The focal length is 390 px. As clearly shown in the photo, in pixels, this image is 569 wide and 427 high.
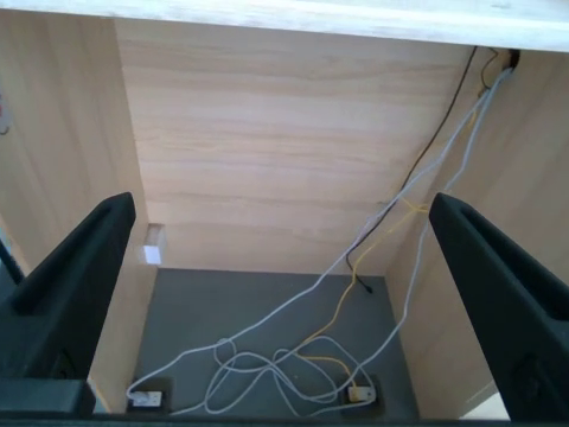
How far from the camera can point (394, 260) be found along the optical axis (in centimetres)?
126.0

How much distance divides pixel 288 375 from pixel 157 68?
842 mm

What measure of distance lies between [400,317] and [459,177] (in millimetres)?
470

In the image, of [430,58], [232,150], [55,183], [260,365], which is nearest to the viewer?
[55,183]

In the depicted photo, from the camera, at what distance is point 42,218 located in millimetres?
489

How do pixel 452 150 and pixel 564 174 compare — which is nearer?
pixel 564 174

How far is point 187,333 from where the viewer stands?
1.116 meters

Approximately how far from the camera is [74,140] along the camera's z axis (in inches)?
22.39

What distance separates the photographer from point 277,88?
2.786ft

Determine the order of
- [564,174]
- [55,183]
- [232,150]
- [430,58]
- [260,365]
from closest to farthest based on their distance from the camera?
[55,183] → [564,174] → [430,58] → [232,150] → [260,365]

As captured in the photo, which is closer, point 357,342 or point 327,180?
point 327,180

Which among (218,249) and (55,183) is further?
(218,249)

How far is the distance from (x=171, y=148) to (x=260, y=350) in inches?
23.99

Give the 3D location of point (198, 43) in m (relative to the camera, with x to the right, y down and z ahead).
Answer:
(-0.168, -0.330, 0.771)

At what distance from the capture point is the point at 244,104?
34.24 inches

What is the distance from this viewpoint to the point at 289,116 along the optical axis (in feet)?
2.950

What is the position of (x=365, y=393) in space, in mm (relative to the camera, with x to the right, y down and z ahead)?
(219, 490, 1081)

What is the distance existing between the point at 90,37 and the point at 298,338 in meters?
0.910

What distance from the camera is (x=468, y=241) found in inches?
4.09

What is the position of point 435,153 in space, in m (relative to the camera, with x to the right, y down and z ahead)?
(0.364, -0.142, 0.988)

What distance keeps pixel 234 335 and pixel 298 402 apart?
0.823ft

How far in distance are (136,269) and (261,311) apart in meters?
0.402

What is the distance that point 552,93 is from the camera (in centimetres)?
72.0
